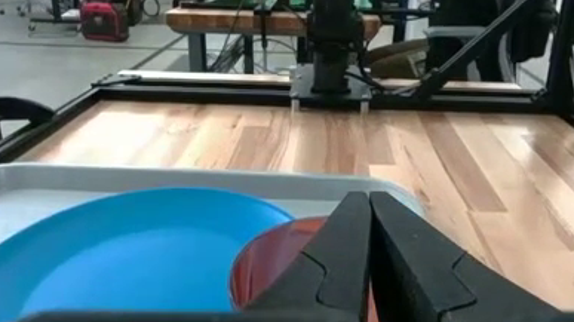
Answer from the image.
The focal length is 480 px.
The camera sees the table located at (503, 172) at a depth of 0.535 meters.
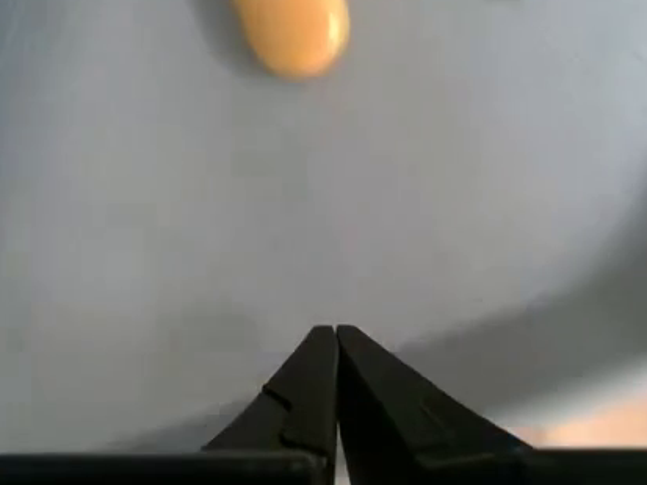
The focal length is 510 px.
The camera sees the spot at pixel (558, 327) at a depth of 0.131 meters.
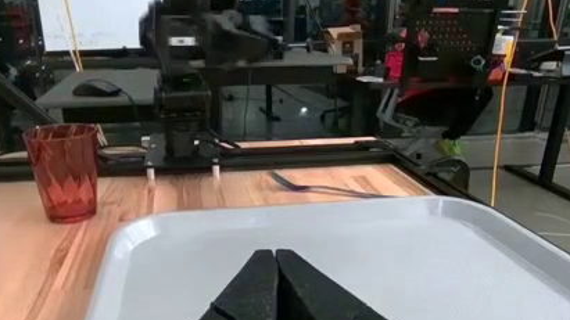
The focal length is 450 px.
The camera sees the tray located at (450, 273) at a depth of 0.463 meters.
